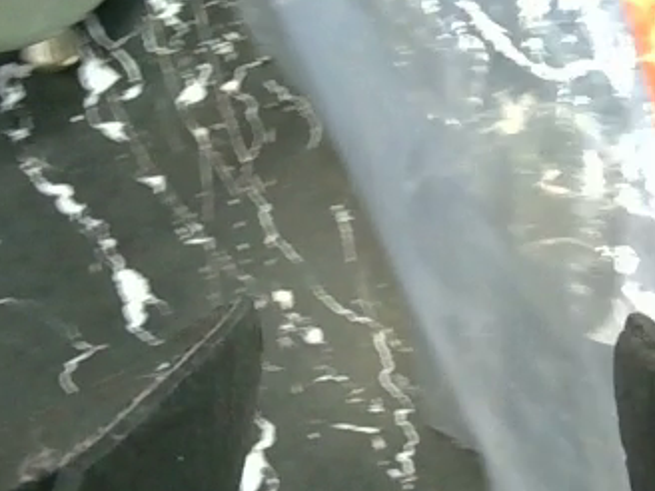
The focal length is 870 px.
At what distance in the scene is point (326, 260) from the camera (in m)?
0.394

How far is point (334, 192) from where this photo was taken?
15.78 inches

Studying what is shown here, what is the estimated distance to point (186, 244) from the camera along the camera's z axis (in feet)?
1.330

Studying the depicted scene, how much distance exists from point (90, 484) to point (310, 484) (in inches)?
11.71

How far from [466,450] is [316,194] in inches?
5.22

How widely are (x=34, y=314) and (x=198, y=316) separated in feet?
0.244

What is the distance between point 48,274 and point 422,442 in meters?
0.185

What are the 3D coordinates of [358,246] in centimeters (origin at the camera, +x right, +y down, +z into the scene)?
(1.5, 0.0, 39.3)

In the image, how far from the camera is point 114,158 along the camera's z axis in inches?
16.50

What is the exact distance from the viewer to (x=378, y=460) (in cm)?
37.3

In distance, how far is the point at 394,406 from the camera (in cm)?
37.6

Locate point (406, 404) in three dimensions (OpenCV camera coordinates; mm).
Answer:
(35, 69, 376)

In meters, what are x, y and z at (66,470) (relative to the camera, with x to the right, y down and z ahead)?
(-0.024, 0.021, 0.085)

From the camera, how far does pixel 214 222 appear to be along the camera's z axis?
0.406 meters

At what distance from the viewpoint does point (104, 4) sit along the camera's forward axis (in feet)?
1.434

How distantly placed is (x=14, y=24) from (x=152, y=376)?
0.930 feet

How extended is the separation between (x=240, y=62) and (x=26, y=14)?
3.88 inches

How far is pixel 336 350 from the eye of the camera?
385 mm
